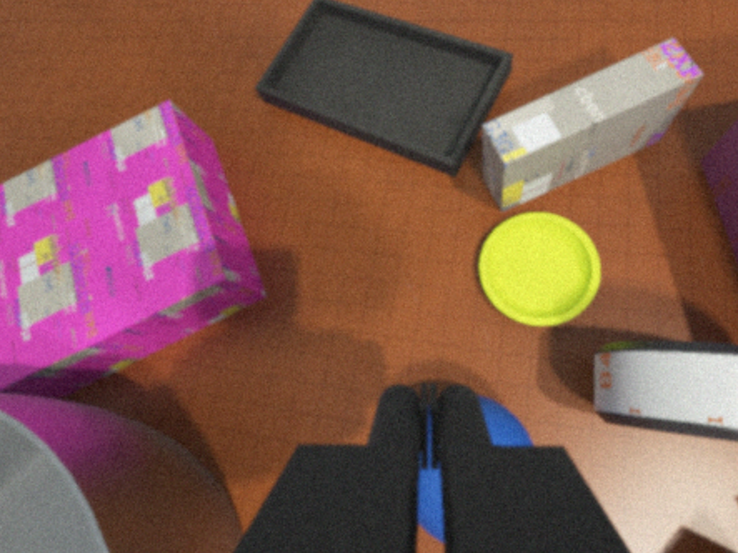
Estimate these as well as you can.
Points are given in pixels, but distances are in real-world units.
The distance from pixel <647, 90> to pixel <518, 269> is 11.6 centimetres.
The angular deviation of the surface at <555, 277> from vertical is 90 degrees.
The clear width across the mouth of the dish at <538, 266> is 5.9 centimetres.
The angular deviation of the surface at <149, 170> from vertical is 90 degrees.
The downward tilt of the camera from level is 70 degrees.
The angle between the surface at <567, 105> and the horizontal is 0 degrees.
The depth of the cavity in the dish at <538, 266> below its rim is 0.8 centimetres.
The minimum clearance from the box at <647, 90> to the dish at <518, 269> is 1.0 centimetres.
